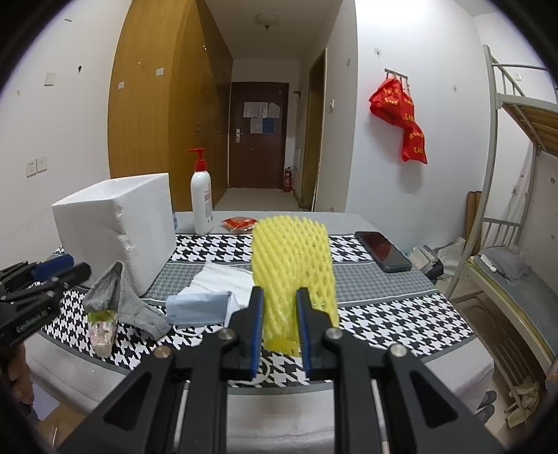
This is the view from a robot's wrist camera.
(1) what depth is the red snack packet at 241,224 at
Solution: 0.49 m
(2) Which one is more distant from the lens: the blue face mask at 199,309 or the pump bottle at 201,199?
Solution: the pump bottle
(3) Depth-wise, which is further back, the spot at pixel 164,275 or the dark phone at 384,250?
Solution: the dark phone at 384,250
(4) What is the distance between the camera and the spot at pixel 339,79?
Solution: 1.33 m
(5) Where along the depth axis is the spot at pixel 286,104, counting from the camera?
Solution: 3.27 m
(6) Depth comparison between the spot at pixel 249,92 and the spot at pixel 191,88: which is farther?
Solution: the spot at pixel 249,92
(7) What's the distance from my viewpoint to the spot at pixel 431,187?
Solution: 1.37 m
